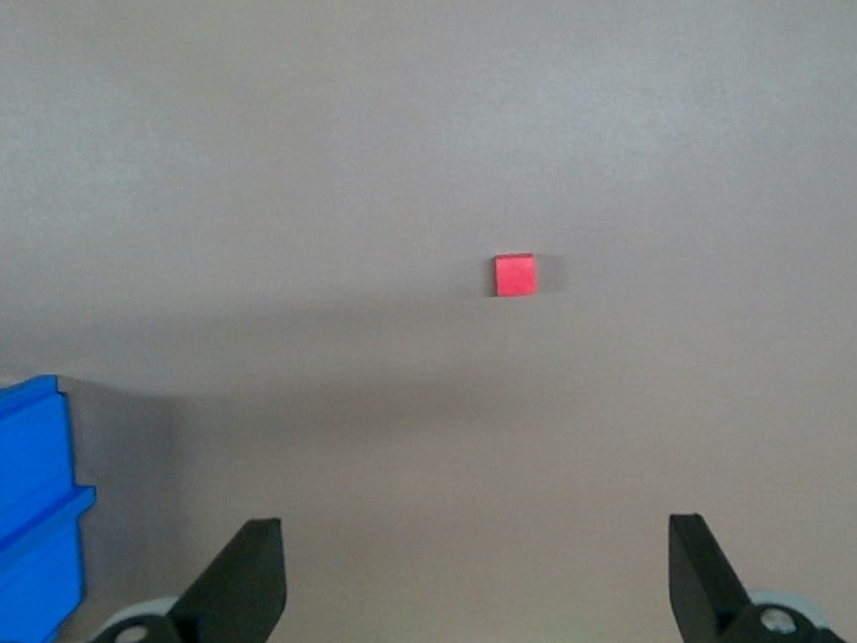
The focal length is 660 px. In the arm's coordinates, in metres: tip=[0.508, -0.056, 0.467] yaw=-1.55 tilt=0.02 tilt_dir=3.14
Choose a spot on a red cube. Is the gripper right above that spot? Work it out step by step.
Red cube: pixel (513, 269)
Going straight down, the gripper lands at: (504, 287)
Error right in the image ≈ 0.008 m
Error up in the image ≈ 0.017 m
Image right, in the arm's axes = (cos(yaw), sin(yaw)) = (cos(-1.55), sin(-1.55)) = (0.021, -1.000)
Image up, in the arm's axes = (-sin(yaw), cos(yaw)) = (1.000, 0.021)
Move = error right × image right + error up × image up = 0.008 × (0.021, -1.000) + 0.017 × (1.000, 0.021) = (0.017, -0.008) m
Target = tip + move = (0.508, -0.056) + (0.017, -0.008) = (0.525, -0.064) m
Length of the move = √(0.017² + (-0.008)²) = 0.019 m
Lined up (within 0.02 m)? 0.019 < 0.02, so yes
